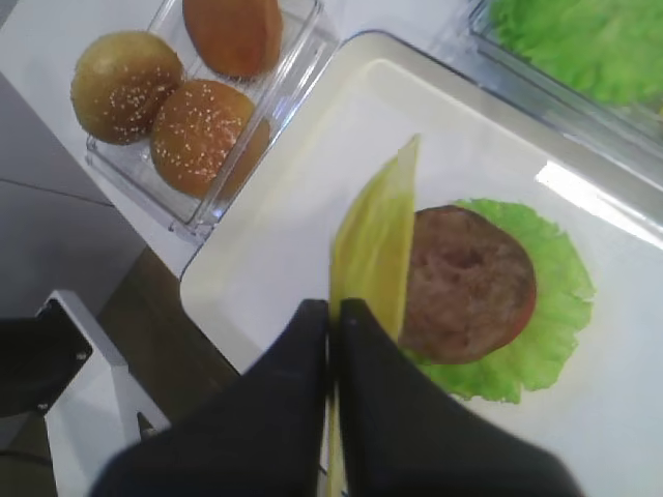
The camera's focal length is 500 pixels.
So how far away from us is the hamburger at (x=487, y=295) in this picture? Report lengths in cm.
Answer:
27.4 cm.
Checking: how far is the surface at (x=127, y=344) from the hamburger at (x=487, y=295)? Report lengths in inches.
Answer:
approx 56.9 in
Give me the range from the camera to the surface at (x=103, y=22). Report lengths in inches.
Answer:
Roughly 19.5 in.
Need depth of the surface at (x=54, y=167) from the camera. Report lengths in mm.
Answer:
Roughly 1120 mm from the viewpoint.
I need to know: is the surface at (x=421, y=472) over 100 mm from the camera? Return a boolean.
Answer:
false
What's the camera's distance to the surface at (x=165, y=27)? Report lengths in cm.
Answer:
Estimated at 45.6 cm.
